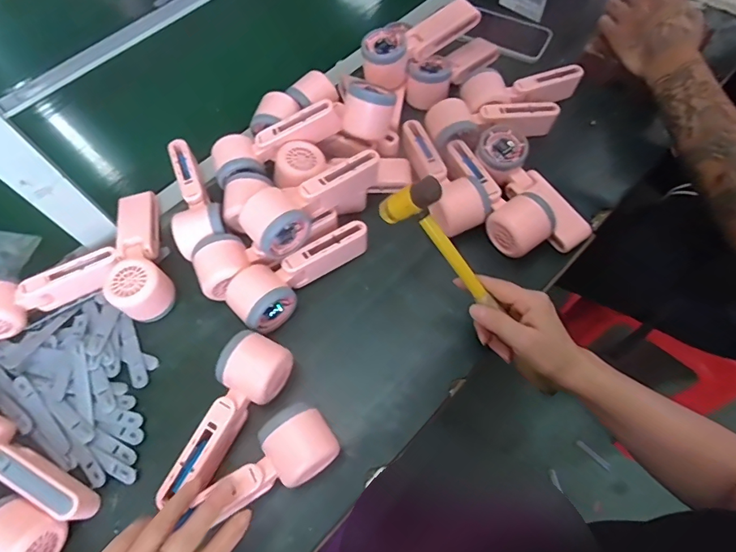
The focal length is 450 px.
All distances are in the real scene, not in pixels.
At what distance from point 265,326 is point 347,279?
105mm

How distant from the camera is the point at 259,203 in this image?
0.47 meters

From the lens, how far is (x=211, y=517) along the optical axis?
1.138 ft

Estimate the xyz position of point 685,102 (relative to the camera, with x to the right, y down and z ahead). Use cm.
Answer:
(35.7, -19.5, 50.2)

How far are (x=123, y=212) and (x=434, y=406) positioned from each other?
42.1 centimetres

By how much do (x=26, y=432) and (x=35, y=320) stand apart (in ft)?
0.42

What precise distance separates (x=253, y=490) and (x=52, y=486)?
0.18 meters

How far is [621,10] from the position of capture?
1.903 ft

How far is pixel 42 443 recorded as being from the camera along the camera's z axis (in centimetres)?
43.6

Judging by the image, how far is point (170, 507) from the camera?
356 mm

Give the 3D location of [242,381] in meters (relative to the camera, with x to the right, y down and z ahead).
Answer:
(-0.120, 0.101, 0.426)

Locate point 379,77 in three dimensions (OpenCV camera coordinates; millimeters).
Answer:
(16, -268, 601)

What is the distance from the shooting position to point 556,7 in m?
0.65

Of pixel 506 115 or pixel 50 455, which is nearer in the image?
pixel 50 455

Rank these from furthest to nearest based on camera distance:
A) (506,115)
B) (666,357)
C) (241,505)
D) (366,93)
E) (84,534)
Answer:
(666,357), (506,115), (366,93), (84,534), (241,505)

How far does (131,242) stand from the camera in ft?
1.66

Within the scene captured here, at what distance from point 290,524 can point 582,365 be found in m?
0.30

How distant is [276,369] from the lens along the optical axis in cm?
43.9

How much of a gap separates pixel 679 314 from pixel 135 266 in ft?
2.37

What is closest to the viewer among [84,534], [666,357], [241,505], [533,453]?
[241,505]

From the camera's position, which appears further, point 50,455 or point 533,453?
point 533,453

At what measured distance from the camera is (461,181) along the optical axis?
502 mm
